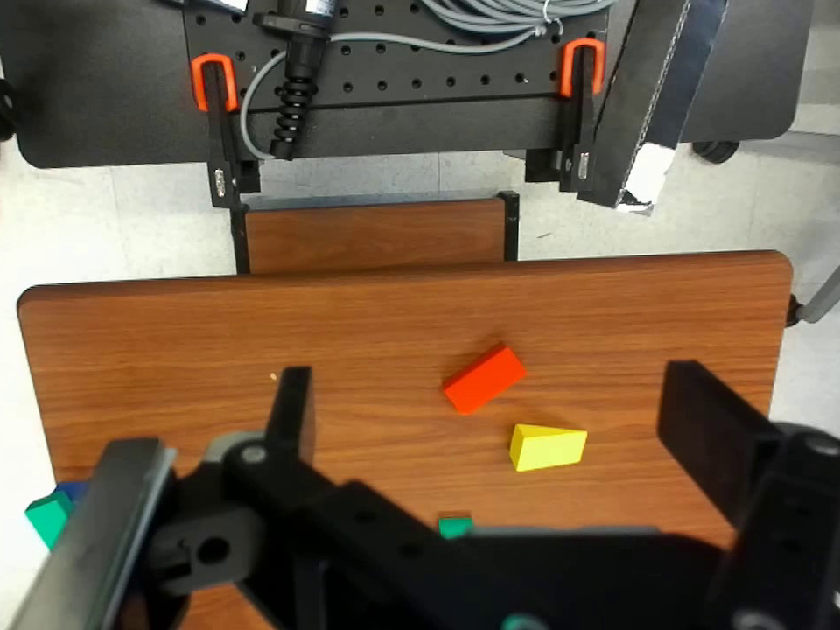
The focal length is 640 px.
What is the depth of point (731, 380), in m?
0.521
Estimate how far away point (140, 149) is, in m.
0.488
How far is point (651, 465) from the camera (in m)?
0.546
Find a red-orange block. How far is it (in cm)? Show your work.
Location: (472, 388)
Edges: (451, 402), (516, 357)
Size in pixels = sqrt((516 - 451)^2 + (402 - 357)^2) = 79 px
Actual size: about 6.2 cm
Depth = focal length * actual size / size in pixels = 640 * 6.2 / 79 = 50.2 cm
